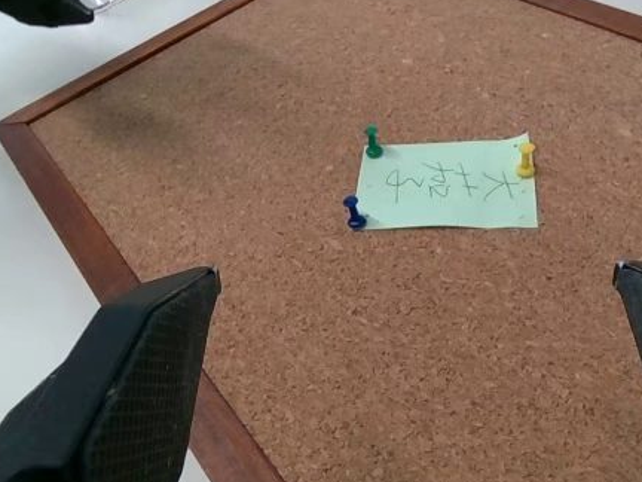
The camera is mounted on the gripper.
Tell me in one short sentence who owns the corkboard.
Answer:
The photo can't show who owns the corkboard.
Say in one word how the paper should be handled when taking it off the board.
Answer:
Gently
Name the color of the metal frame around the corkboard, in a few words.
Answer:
The frame looks wooden, and it's reddish-brown.
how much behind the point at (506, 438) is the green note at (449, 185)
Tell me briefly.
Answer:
7 cm behind.
